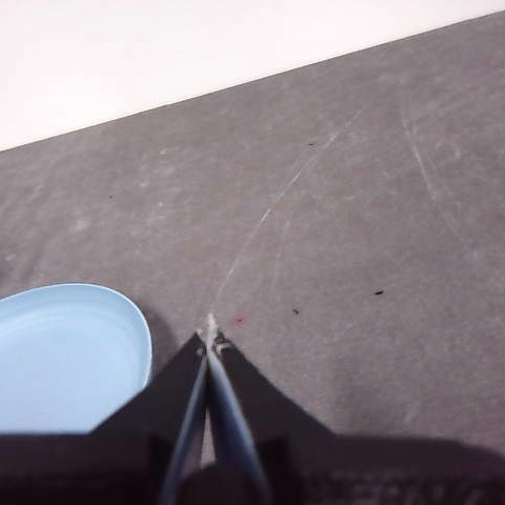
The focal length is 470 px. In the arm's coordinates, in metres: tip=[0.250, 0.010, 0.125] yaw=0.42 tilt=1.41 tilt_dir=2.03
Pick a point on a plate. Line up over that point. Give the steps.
Plate: pixel (13, 368)
Spot straight below the gripper: below the picture
Gap right in the picture: about -0.164 m
Gap up in the picture: about 0.137 m
Picture right, in the arm's axes = (cos(yaw), sin(yaw)) = (cos(0.42), sin(0.42)) = (0.913, 0.408)
Picture up, in the arm's axes = (-sin(yaw), cos(yaw)) = (-0.408, 0.913)
Move = gap right * picture right + gap up * picture up = -0.164 * (0.913, 0.408) + 0.137 * (-0.408, 0.913) = (-0.206, 0.058) m
New position = tip + move = (0.250, 0.010) + (-0.206, 0.058) = (0.044, 0.068) m
Distance to move = sqrt((-0.206)^2 + 0.058^2) = 0.214 m
Already lined up (within 0.02 m)? 0.214 >= 0.02, so no
